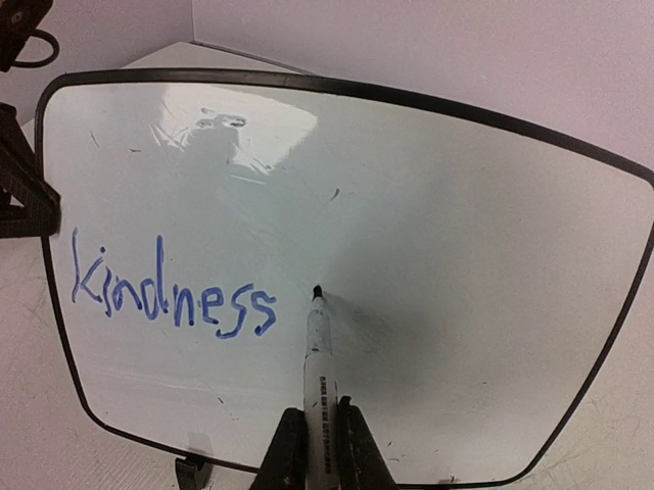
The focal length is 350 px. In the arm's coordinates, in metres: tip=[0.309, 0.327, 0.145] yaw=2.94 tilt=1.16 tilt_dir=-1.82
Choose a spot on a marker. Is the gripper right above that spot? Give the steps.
Marker: pixel (318, 342)
Spot straight below the gripper: (327, 423)
Offset right in the image ~ -0.002 m
Offset up in the image ~ 0.026 m
Image right, in the arm's axes = (cos(yaw), sin(yaw)) = (cos(2.94), sin(2.94)) = (-0.980, 0.200)
Image up, in the arm's axes = (-sin(yaw), cos(yaw)) = (-0.200, -0.980)
Move = offset right * image right + offset up * image up = -0.002 * (-0.980, 0.200) + 0.026 * (-0.200, -0.980) = (-0.003, -0.026) m
Target = tip + move = (0.309, 0.327) + (-0.003, -0.026) = (0.306, 0.301) m
Distance to move = sqrt((-0.003)**2 + (-0.026)**2) = 0.026 m
Lined up (within 0.02 m)? 0.026 >= 0.02, so no
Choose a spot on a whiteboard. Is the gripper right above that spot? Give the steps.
Whiteboard: pixel (460, 235)
Spot straight below the gripper: (327, 423)
Offset right in the image ~ 0.048 m
Offset up in the image ~ 0.060 m
Image right, in the arm's axes = (cos(yaw), sin(yaw)) = (cos(2.94), sin(2.94)) = (-0.980, 0.200)
Image up, in the arm's axes = (-sin(yaw), cos(yaw)) = (-0.200, -0.980)
Move = offset right * image right + offset up * image up = 0.048 * (-0.980, 0.200) + 0.060 * (-0.200, -0.980) = (-0.059, -0.049) m
Target = tip + move = (0.309, 0.327) + (-0.059, -0.049) = (0.250, 0.278) m
Distance to move = sqrt((-0.059)**2 + (-0.049)**2) = 0.077 m
Lined up (within 0.02 m)? 0.077 >= 0.02, so no
